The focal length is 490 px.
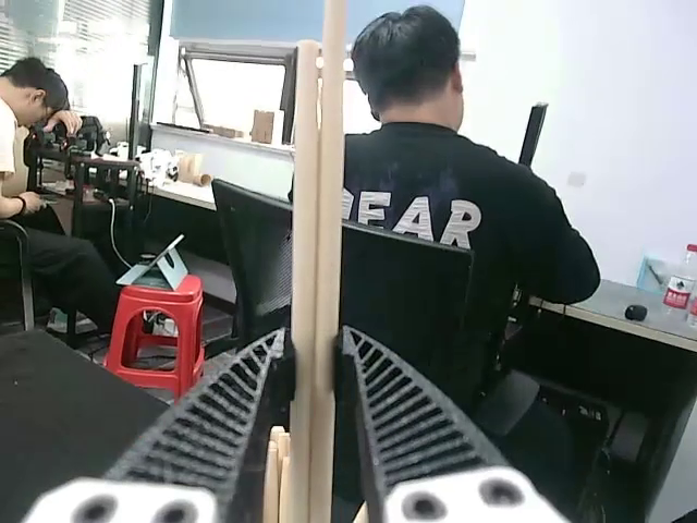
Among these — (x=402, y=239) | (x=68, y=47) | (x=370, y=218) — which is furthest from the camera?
(x=68, y=47)

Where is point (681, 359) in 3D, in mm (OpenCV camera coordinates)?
(922, 282, 1344)

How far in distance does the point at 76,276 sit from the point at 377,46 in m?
1.265

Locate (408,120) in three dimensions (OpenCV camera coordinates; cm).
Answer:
(11.7, -23.6, 86.5)

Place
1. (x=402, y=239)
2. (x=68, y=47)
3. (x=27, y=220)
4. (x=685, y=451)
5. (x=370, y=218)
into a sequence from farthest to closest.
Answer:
1. (x=68, y=47)
2. (x=27, y=220)
3. (x=685, y=451)
4. (x=370, y=218)
5. (x=402, y=239)

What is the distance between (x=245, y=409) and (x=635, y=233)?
1.868 meters

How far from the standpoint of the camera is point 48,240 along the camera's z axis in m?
1.551

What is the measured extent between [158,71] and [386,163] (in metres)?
2.017

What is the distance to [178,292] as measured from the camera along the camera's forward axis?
147.8 cm

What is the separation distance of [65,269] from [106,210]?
277mm

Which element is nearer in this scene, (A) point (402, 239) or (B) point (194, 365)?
(A) point (402, 239)

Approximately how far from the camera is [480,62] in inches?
70.22

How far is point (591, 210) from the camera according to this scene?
67.34 inches

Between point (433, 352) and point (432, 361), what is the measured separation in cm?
1.8

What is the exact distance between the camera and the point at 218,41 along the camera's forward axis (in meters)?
2.343

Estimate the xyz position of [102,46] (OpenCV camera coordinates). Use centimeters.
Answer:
(-109.2, -95.4, 226.6)

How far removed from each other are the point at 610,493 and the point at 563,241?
1147 millimetres

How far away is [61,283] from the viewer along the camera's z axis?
1604 millimetres

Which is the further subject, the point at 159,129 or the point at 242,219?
the point at 159,129

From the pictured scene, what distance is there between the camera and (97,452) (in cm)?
42.4

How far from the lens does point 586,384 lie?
4.696ft

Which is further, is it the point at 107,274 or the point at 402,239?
the point at 107,274

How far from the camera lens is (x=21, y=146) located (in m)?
1.646
